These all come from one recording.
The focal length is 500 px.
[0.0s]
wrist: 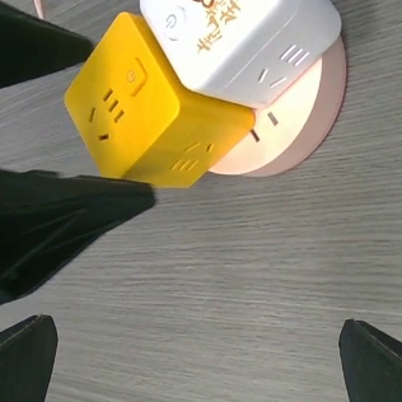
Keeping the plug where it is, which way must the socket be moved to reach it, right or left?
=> Left.
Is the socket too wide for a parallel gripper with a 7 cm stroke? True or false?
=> False.
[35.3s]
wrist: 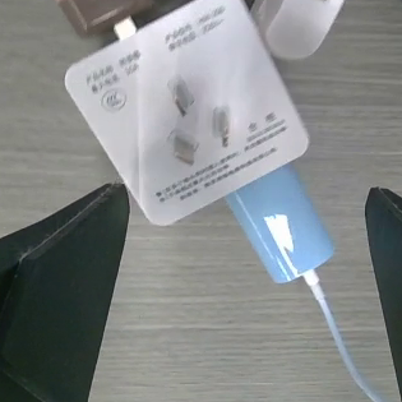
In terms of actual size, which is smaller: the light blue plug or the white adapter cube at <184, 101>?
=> The light blue plug.
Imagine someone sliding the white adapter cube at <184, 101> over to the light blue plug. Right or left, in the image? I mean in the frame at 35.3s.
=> Right.
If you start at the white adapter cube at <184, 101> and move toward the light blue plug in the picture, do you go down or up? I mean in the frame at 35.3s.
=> Down.
